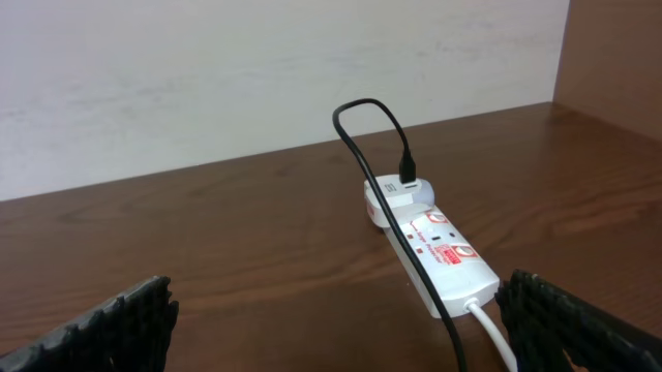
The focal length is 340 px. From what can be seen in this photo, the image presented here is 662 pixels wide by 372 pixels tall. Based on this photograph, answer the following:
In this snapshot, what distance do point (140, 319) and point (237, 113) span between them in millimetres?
530

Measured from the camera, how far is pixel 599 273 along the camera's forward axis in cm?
30.0

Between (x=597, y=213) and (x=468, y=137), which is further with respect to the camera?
(x=468, y=137)

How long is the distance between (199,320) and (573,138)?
1.944 feet

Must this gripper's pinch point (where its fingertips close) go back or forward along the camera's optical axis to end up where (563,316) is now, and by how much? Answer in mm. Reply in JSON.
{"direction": "back", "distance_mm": 24}

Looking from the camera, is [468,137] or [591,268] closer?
[591,268]

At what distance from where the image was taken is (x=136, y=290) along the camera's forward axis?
0.085m

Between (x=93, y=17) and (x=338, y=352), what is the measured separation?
552 millimetres

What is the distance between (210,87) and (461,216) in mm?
431

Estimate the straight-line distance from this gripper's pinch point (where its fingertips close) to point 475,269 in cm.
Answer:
23.5

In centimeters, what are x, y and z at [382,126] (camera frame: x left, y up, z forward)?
(-10.3, 11.0, 63.7)

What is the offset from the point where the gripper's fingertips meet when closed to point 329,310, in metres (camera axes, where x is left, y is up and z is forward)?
(-0.002, -0.077, 0.203)

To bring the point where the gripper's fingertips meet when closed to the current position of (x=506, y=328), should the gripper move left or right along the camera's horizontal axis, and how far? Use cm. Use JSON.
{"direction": "right", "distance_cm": 4.6}

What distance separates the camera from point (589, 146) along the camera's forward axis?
50.6cm

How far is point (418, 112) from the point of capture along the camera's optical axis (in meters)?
0.636

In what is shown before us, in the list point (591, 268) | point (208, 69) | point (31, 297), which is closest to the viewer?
point (591, 268)

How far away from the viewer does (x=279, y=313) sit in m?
0.302

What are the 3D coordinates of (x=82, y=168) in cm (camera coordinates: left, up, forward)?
(42.2, 2.7, 57.2)

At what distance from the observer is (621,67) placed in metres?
0.535

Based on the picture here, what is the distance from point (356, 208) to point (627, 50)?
19.82 inches

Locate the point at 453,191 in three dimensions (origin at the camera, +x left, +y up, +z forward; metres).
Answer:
(-0.165, -0.010, 0.440)

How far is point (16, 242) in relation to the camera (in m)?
0.458

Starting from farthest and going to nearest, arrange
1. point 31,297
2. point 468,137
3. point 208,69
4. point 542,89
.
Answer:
point 542,89
point 468,137
point 208,69
point 31,297

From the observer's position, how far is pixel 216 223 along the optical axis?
43.9 cm

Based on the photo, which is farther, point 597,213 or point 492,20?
point 492,20

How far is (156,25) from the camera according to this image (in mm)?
496

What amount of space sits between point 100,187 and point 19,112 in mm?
158
